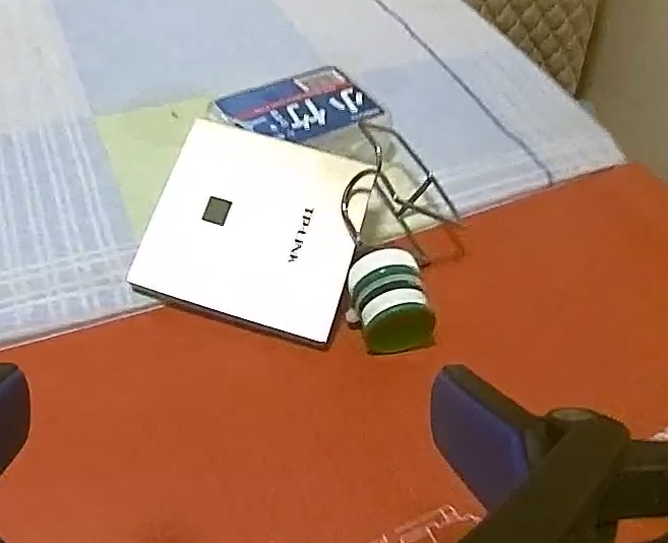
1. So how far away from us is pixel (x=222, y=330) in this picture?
Estimated at 31.8 centimeters.
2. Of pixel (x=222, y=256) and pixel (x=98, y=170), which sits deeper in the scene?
I'd go with pixel (x=98, y=170).
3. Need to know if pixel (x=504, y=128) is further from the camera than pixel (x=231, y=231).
Yep.
